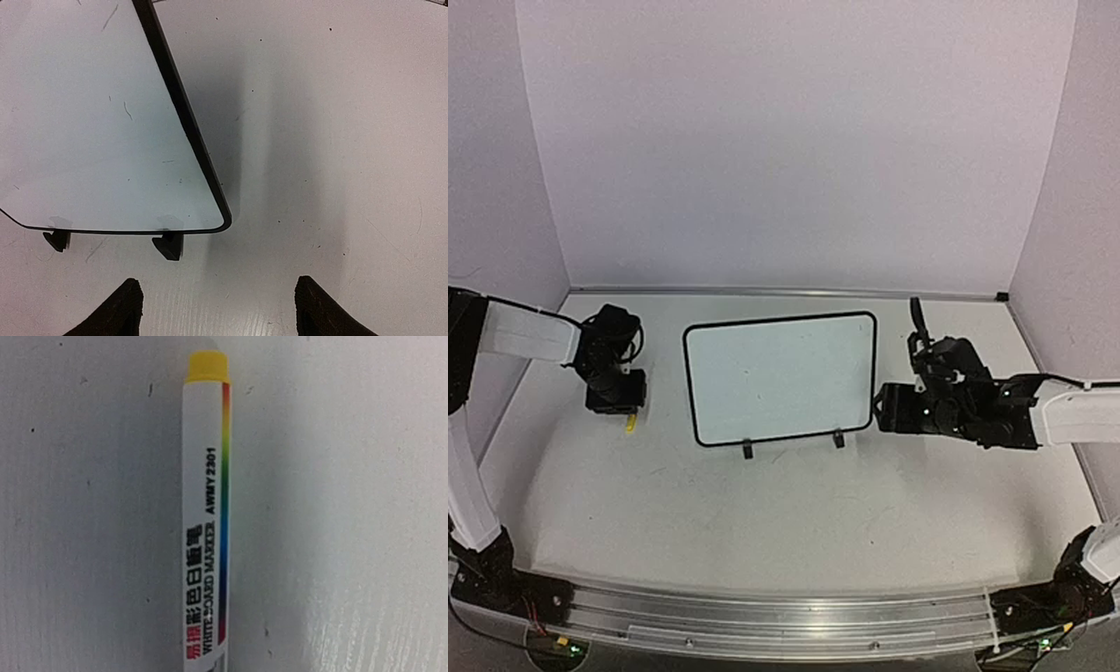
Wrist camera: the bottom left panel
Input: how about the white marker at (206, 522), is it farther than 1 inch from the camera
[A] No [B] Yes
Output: [B] Yes
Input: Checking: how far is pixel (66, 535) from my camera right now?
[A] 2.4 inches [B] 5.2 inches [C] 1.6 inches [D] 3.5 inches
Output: [D] 3.5 inches
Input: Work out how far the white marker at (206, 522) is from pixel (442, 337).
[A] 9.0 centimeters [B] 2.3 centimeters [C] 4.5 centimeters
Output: [A] 9.0 centimeters
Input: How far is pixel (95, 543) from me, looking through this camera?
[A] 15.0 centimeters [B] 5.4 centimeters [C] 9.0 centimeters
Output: [C] 9.0 centimeters
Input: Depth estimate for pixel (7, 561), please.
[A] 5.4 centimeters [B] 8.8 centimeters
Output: [B] 8.8 centimeters
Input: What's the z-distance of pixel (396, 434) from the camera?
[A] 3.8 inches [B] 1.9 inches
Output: [A] 3.8 inches
